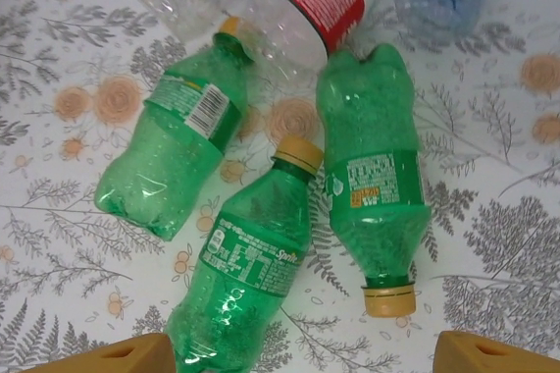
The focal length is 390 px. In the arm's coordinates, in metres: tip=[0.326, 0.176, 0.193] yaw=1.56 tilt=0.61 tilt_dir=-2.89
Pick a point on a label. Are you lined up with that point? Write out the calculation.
Label: at (265, 265)
Where the gripper would land if lowered straight down: (350, 293)
Gap right in the image ≈ -0.044 m
Gap up in the image ≈ 0.021 m
Image right, in the arm's axes = (cos(yaw), sin(yaw)) = (cos(1.56), sin(1.56)) = (0.011, 1.000)
Image up, in the arm's axes = (-sin(yaw), cos(yaw)) = (-1.000, 0.011)
Move = gap right × image right + gap up × image up = -0.044 × (0.011, 1.000) + 0.021 × (-1.000, 0.011) = (-0.021, -0.044) m
Goal = tip + move = (0.326, 0.176) + (-0.021, -0.044) = (0.305, 0.132) m
Length of the move = √((-0.021)² + (-0.044)²) = 0.049 m
Lined up (within 0.02 m)? 0.049 ≥ 0.02, so no
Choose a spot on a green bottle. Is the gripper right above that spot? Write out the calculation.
Green bottle: at (381, 214)
Where the gripper would land if lowered straight down: (350, 293)
Gap right in the image ≈ 0.021 m
Gap up in the image ≈ 0.047 m
Image right, in the arm's axes = (cos(yaw), sin(yaw)) = (cos(1.56), sin(1.56)) = (0.011, 1.000)
Image up, in the arm's axes = (-sin(yaw), cos(yaw)) = (-1.000, 0.011)
Move = gap right × image right + gap up × image up = 0.021 × (0.011, 1.000) + 0.047 × (-1.000, 0.011) = (-0.047, 0.022) m
Goal = tip + move = (0.326, 0.176) + (-0.047, 0.022) = (0.279, 0.198) m
Length of the move = √((-0.047)² + 0.022²) = 0.052 m
Lined up (within 0.02 m)? 0.052 ≥ 0.02, so no
